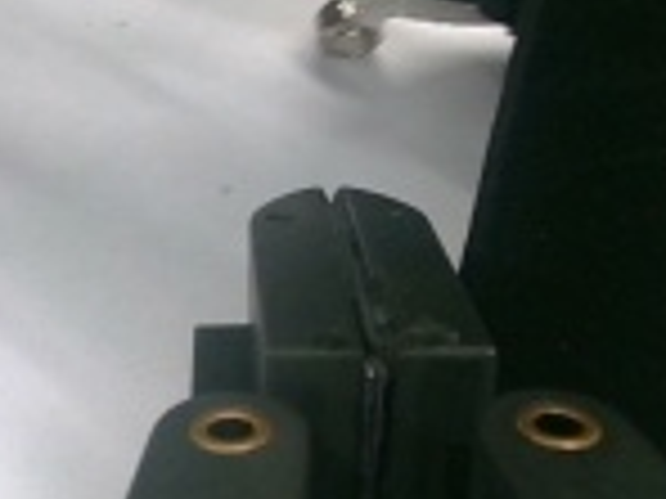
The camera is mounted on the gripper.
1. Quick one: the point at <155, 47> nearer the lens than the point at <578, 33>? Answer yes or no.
No.
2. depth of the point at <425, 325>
It's roughly 8 centimetres from the lens.
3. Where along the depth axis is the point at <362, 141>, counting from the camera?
Somewhere near 16 centimetres.
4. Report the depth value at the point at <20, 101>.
It's about 16 centimetres away.
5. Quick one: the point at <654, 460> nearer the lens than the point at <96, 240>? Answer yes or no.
Yes.
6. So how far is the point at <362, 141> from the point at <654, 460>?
It's about 10 centimetres.
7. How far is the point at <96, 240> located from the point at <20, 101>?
Approximately 3 centimetres.
